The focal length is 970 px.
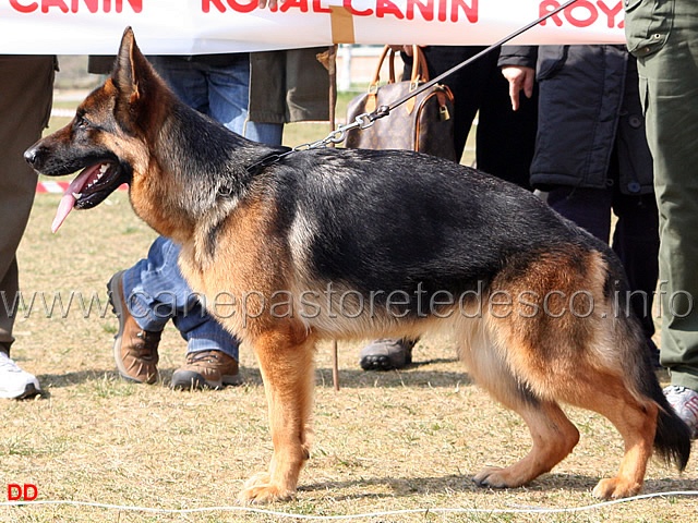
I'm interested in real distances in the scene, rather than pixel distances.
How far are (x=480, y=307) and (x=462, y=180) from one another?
1.61ft

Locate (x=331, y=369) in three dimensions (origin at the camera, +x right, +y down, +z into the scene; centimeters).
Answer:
(-10, 62, 556)

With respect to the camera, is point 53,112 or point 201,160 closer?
point 201,160

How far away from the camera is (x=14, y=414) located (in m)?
4.61

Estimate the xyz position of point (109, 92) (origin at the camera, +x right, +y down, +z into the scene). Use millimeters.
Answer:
(-889, -630, 3609)

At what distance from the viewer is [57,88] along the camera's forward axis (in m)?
24.4

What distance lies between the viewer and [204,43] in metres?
5.09

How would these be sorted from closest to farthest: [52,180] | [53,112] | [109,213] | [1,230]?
[1,230] < [109,213] < [52,180] < [53,112]

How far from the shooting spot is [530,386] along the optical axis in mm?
3557

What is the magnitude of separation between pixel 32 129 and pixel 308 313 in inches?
88.1

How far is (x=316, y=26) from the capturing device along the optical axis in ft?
16.8

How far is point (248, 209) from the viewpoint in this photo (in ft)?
11.9

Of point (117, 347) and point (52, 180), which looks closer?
point (117, 347)

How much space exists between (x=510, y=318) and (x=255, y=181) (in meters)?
1.08

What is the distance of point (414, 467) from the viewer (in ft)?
12.9

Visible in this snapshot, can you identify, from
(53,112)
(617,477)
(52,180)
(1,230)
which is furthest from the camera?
(53,112)

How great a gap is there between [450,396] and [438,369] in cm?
57

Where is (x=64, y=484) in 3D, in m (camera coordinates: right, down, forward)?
(-1.07, 0.84, 3.67)

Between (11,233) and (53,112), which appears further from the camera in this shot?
(53,112)

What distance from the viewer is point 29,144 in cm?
500

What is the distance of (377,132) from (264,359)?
1922 mm

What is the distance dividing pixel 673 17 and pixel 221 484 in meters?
2.52

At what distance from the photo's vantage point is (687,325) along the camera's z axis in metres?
4.26
